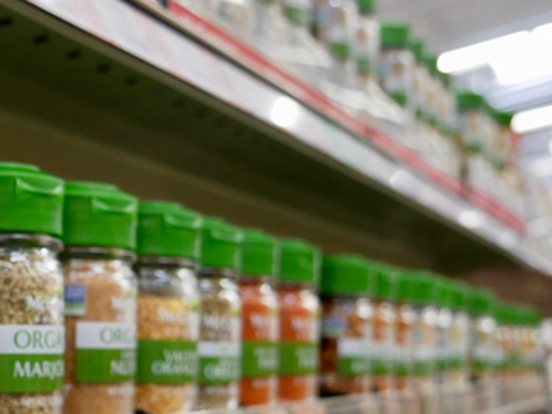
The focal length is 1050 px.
Operator: Work out how long the orange spice in jar at 259,319 is.
Options: 0.06m | 0.09m
Robot: 0.09m
Operator: Find the distance between the orange spice in jar at 259,319 and the camera.
Options: 1.17m | 0.55m | 0.12m | 0.26m
Robot: 0.55m
